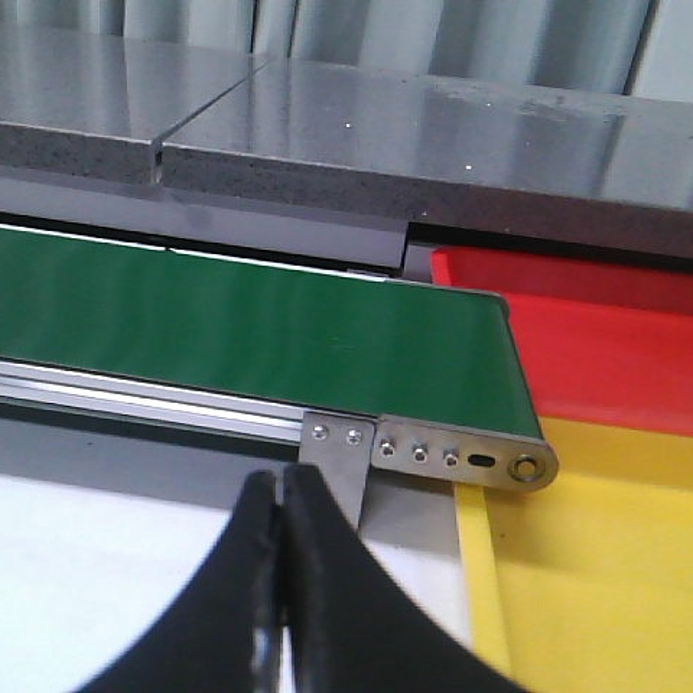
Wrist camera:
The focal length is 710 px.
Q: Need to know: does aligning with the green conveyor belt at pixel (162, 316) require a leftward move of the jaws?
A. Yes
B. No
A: A
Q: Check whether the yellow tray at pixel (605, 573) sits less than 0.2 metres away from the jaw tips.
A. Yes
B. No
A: B
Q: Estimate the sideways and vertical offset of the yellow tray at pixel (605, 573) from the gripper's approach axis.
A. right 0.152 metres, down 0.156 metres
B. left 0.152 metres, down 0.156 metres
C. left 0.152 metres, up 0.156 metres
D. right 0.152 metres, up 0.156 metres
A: A
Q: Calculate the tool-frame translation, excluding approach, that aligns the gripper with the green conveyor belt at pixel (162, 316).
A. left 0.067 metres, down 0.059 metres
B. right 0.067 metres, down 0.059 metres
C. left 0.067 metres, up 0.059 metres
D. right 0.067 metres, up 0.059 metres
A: A
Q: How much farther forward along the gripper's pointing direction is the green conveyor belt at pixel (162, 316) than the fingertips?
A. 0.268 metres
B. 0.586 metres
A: A
